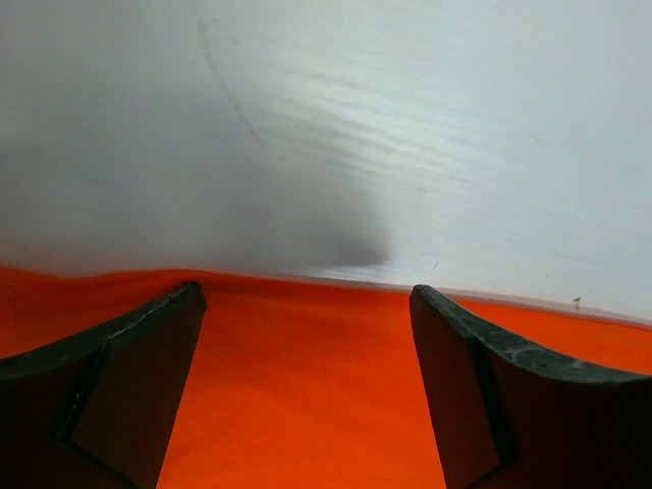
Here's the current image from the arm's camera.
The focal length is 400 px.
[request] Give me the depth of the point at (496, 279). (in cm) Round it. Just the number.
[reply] 18
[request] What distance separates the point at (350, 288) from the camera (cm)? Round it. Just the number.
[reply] 17
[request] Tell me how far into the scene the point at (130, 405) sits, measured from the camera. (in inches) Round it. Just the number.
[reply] 4
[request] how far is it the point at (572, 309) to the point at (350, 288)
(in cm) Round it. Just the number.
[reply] 12
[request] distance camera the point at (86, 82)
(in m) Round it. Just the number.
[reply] 0.12
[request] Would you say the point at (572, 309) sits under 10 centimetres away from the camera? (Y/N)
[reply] N
